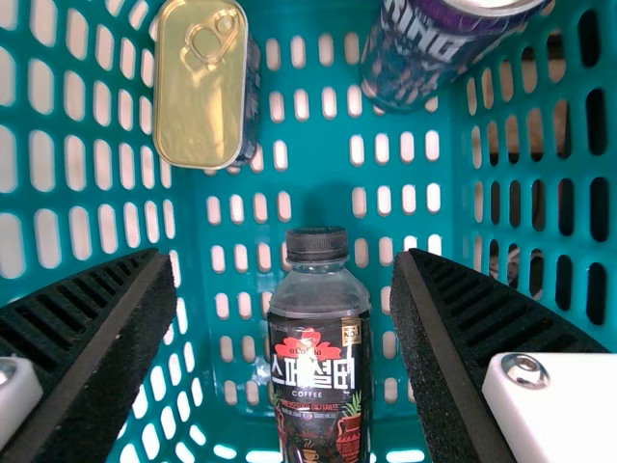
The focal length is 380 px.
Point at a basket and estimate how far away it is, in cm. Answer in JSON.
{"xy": [420, 178], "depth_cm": 27.1}
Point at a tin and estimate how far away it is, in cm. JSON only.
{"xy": [206, 91], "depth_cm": 22.6}
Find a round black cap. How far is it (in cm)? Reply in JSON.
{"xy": [311, 243], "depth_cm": 22.6}
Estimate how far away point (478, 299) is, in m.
0.095
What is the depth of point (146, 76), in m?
0.230
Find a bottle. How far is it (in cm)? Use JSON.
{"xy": [320, 306], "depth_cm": 22.0}
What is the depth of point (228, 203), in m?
0.283
